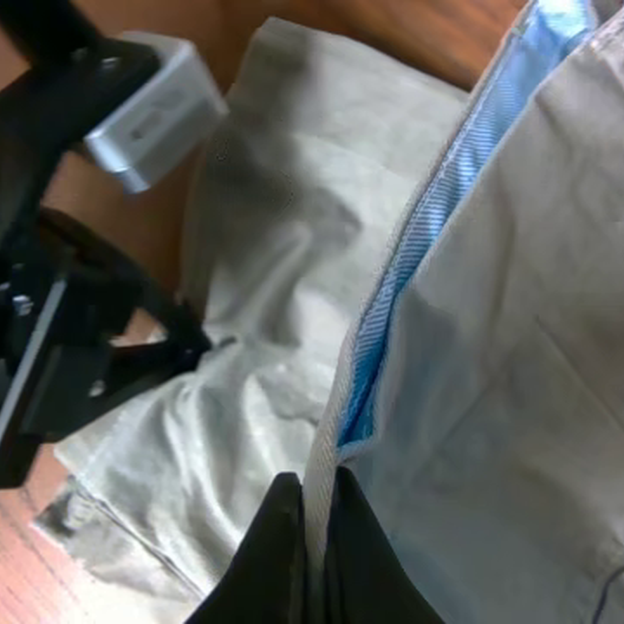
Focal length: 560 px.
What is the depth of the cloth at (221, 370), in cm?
24.4
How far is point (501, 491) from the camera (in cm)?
22.3
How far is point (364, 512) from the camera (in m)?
0.077
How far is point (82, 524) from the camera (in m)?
0.256
